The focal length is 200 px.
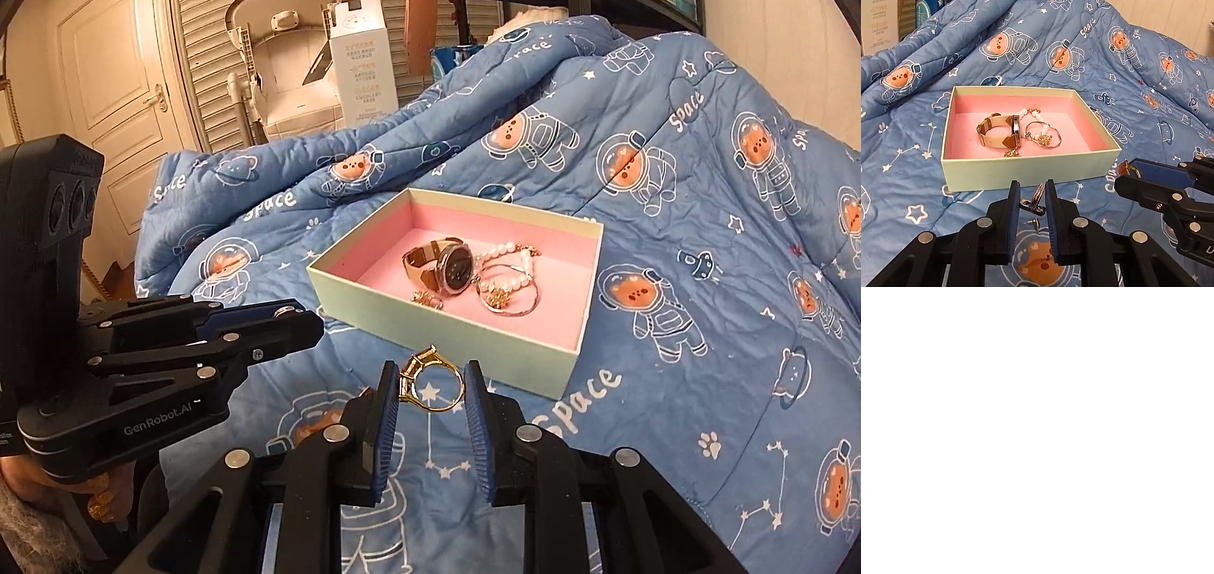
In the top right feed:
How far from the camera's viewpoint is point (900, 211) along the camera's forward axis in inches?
5.79

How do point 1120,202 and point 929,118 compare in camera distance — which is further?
point 929,118

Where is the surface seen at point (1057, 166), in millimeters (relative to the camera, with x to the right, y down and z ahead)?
(21, 24, 203)

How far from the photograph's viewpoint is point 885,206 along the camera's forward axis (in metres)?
0.143

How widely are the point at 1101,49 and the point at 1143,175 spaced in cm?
42.1

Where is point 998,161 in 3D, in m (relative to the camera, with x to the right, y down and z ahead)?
(-0.036, 0.017, 0.176)

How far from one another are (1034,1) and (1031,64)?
0.181m

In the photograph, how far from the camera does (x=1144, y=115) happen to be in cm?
40.7

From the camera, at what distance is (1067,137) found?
0.983 feet

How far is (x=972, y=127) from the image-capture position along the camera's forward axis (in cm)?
27.5

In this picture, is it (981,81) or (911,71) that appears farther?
(981,81)

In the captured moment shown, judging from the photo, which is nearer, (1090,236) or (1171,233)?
(1090,236)

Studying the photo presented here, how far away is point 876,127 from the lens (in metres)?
0.206

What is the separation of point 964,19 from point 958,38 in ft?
0.166

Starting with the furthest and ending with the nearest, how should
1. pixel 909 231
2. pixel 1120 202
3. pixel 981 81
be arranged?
1. pixel 981 81
2. pixel 1120 202
3. pixel 909 231

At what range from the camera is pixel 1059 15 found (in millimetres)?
360

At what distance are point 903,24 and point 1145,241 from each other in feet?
6.029

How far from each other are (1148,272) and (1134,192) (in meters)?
0.079

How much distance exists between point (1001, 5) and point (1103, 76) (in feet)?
1.007

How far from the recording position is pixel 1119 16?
1.417 feet

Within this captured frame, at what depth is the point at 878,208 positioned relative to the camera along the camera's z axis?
13.8 cm

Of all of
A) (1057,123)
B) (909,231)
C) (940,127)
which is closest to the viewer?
(909,231)

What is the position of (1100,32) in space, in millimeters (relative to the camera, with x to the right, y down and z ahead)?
(167, -288, 429)
